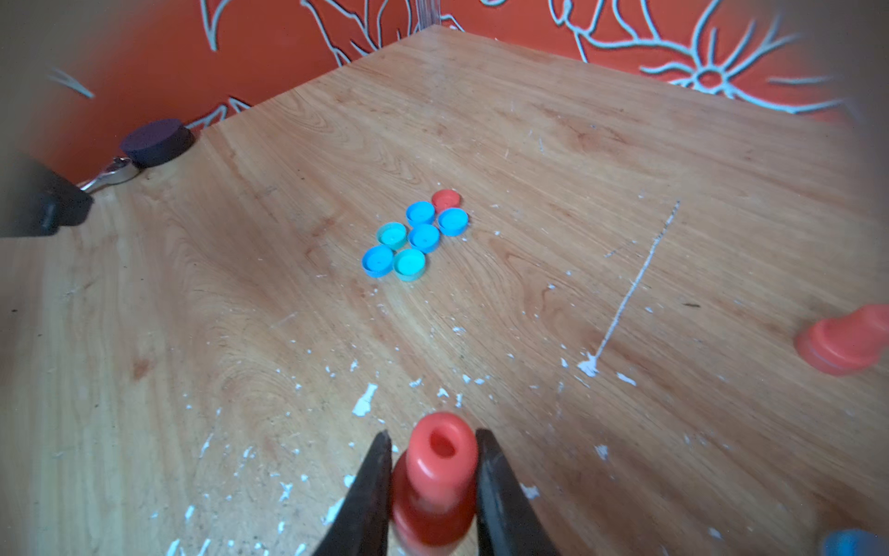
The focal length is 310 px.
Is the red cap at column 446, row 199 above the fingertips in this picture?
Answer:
Yes.
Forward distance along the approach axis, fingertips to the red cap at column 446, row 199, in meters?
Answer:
About 0.224 meters along the axis.
